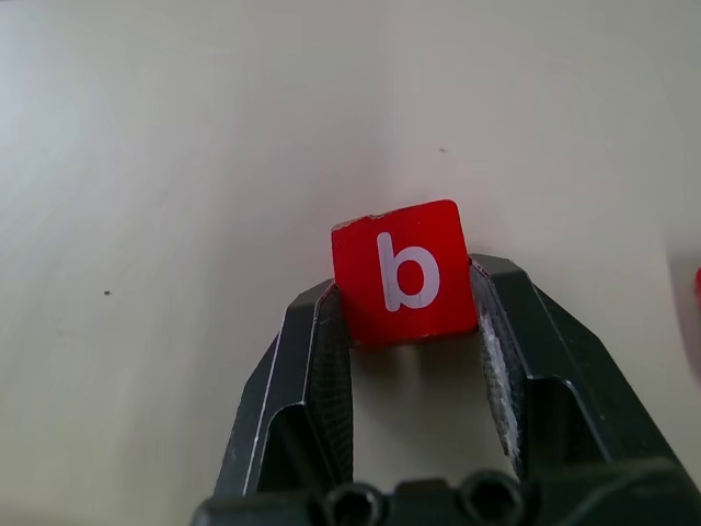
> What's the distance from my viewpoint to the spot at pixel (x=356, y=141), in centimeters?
Around 13.0cm
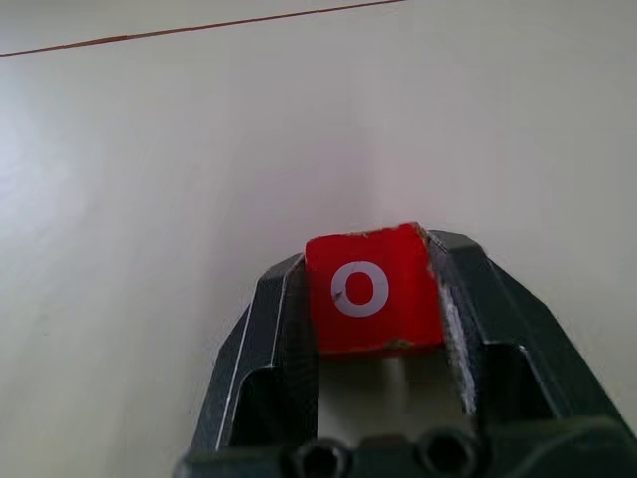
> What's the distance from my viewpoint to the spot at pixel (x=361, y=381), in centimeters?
Around 9.5cm
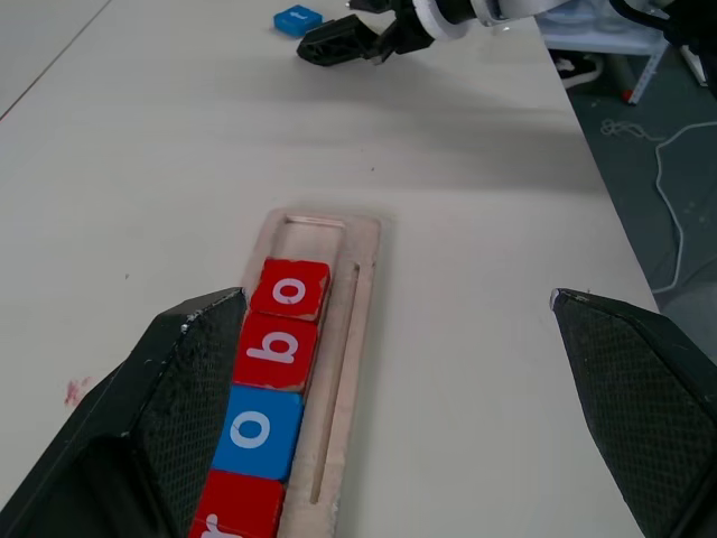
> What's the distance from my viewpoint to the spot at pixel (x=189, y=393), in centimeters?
Around 7.1cm
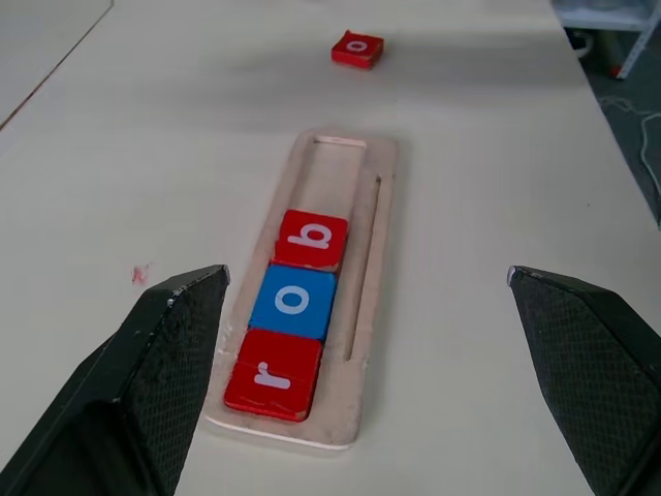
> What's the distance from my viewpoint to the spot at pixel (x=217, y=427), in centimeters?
Around 14.8cm
